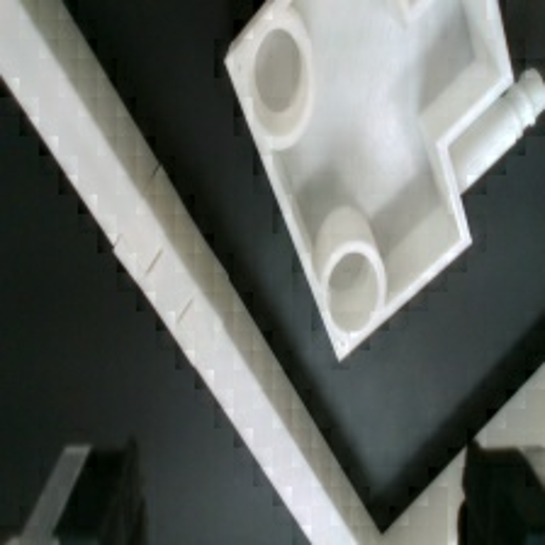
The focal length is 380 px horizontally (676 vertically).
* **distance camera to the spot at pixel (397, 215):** 8.1 in
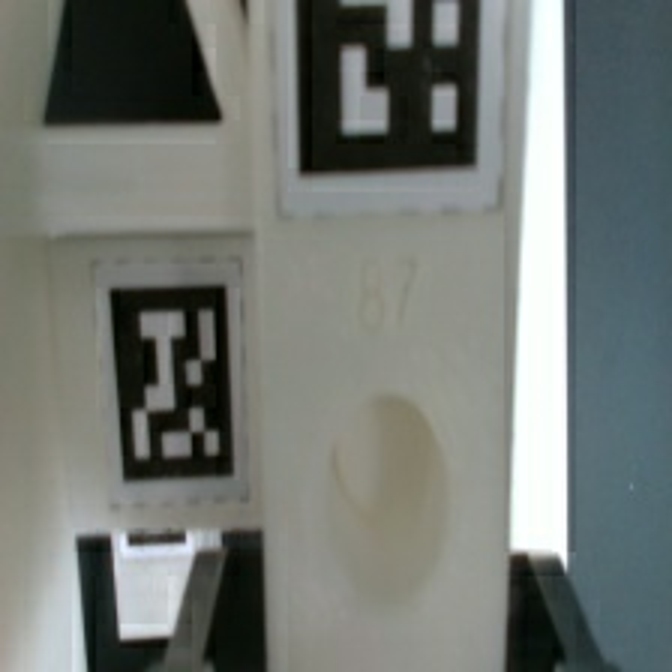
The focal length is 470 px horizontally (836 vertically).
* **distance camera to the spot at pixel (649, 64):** 6.7 in
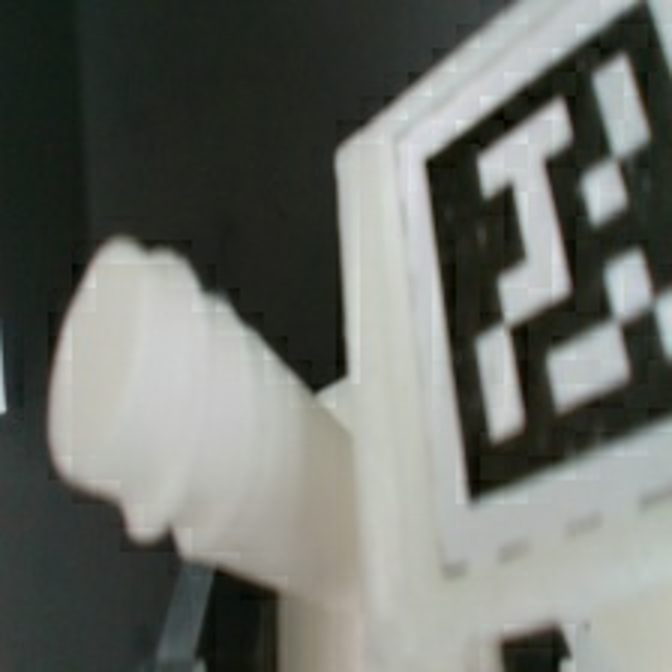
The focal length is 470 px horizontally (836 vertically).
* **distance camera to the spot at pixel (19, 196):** 6.7 in
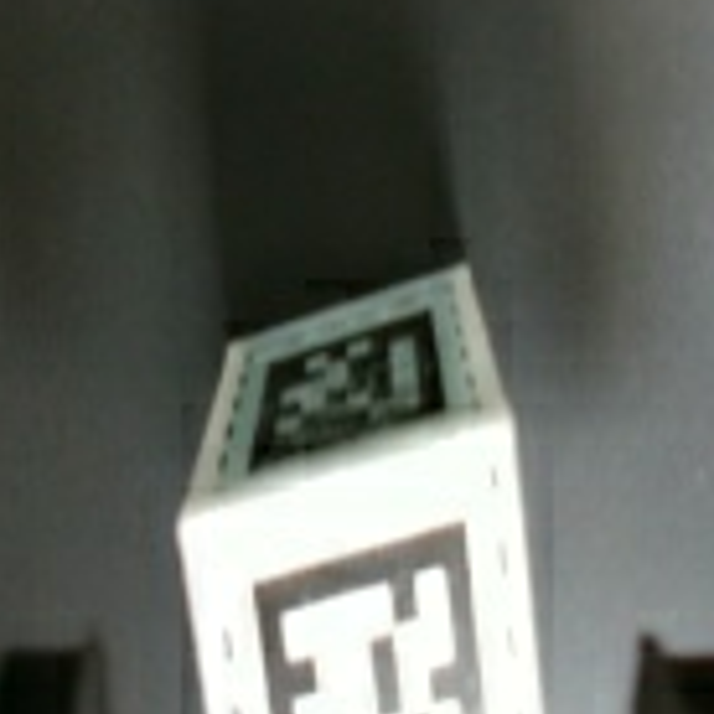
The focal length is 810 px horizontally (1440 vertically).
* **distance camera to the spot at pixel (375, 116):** 3.8 in
